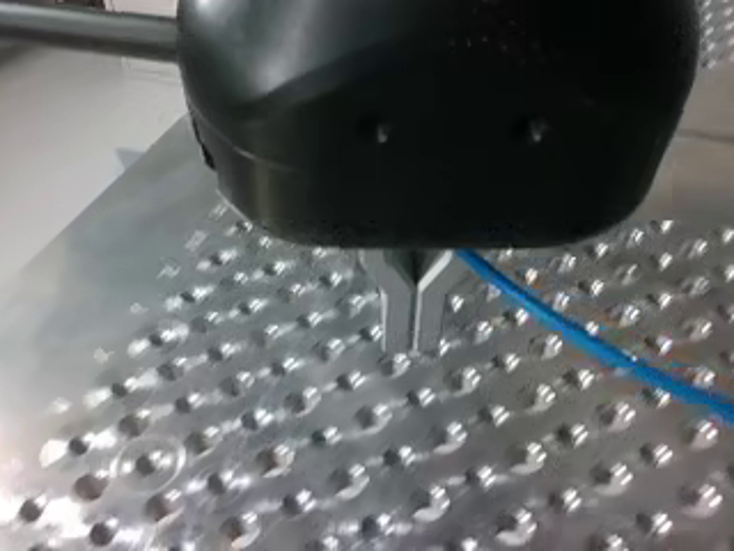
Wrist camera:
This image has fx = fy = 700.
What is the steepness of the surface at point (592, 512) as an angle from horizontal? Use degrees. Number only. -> 0
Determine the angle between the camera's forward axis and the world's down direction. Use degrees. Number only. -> 49
